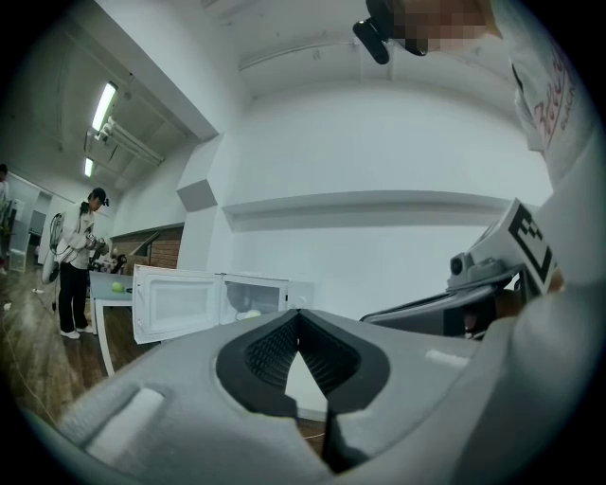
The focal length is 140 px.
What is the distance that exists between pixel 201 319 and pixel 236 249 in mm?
619

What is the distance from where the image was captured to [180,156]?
64.14 inches

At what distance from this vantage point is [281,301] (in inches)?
20.19

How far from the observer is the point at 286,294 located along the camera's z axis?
51.4 centimetres

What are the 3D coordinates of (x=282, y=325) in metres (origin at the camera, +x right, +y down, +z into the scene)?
(-0.011, 0.055, 0.084)

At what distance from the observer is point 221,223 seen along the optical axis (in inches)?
38.27

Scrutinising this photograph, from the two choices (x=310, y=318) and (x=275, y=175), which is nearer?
(x=310, y=318)

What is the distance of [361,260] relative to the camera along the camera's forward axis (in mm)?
789

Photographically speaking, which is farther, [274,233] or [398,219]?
[274,233]

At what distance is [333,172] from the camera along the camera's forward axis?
78.7cm

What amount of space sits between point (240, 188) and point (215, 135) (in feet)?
2.13

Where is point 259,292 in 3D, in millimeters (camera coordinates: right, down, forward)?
(-237, 307, 794)

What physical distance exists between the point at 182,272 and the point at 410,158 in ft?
4.21

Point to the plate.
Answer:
(249, 314)

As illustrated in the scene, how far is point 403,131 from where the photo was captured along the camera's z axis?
736mm

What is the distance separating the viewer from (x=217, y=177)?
0.92m

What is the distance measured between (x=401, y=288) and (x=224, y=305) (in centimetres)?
93.5
